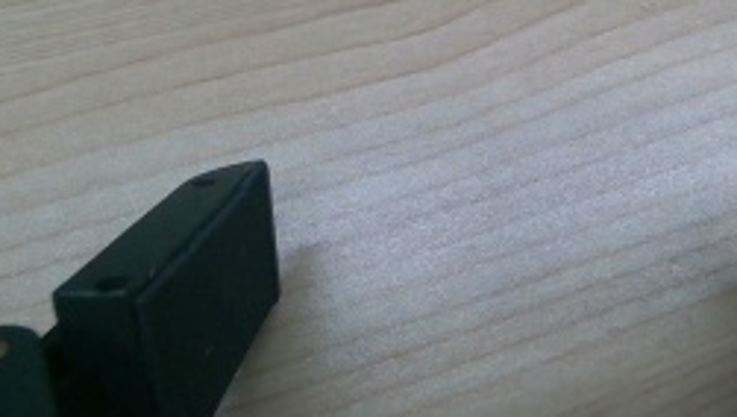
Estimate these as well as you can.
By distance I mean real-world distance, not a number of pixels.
How far is it from point column 538, row 403 over to point column 162, row 380? Don't use digits.
two inches

From where this photo was taken, how far away is point column 162, row 380? Don't use digits.
three inches

i need the depth for point column 283, row 207
Don't use digits.
four inches

What's the distance from my viewpoint to point column 700, row 400? Don't use digits.
four inches

Depth of point column 538, row 403 from the viewer? Don't use digits.
four inches

